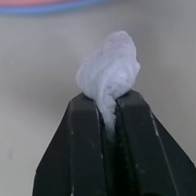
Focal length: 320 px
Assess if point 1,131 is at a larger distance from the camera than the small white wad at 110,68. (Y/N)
Y.
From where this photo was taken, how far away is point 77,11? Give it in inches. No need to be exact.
6 inches or so.
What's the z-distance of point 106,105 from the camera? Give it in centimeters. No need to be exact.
8 centimeters or so.
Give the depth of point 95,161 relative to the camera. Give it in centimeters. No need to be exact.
6 centimeters.
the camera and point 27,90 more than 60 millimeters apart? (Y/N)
Y.
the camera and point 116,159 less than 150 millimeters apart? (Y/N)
Y.
